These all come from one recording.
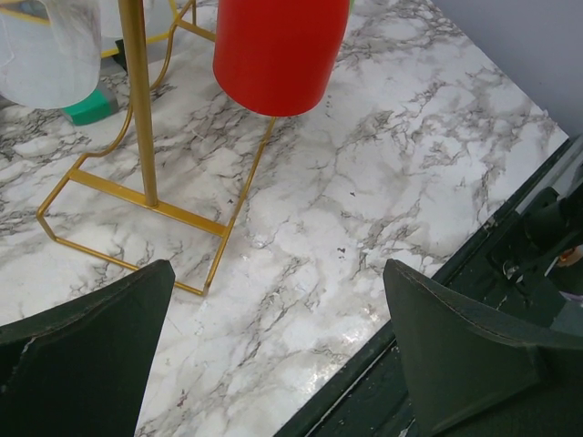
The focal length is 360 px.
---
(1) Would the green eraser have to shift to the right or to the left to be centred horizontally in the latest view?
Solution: Right.
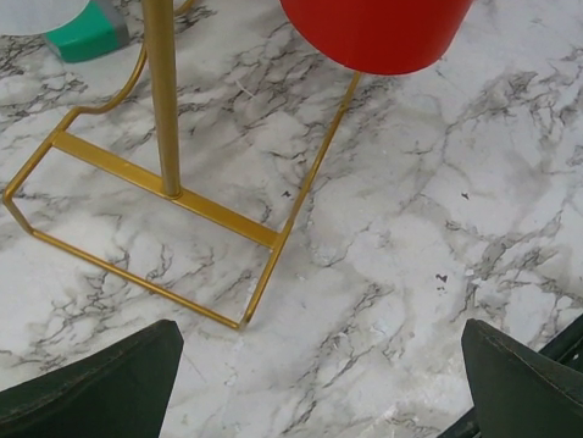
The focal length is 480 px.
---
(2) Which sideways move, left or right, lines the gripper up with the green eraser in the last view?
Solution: Left.
